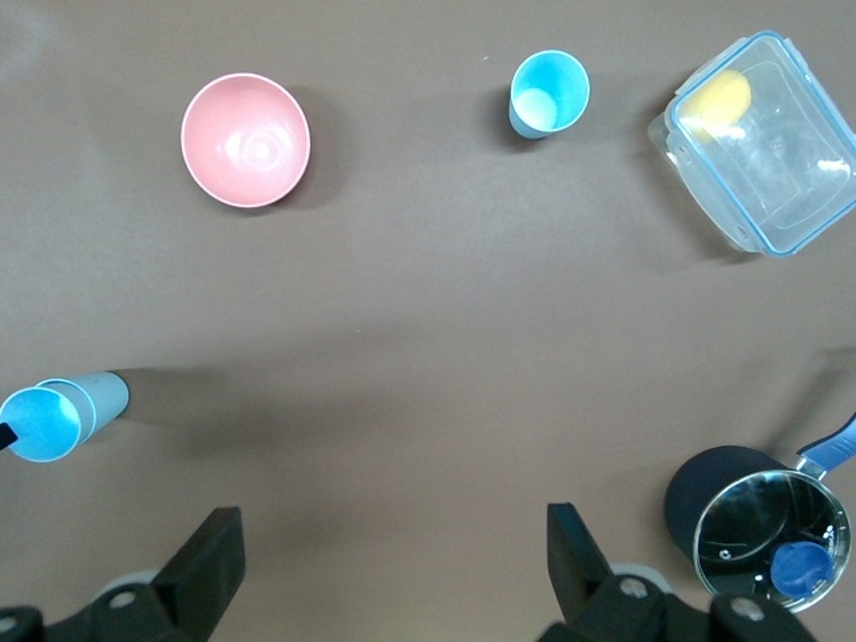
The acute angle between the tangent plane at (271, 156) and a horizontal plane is 5 deg.
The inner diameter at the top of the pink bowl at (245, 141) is 12.3 cm.
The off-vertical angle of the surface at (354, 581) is 90 deg.
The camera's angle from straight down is 8 deg.
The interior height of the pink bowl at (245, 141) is 3.7 cm.
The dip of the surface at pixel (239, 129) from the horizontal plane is 23 deg.
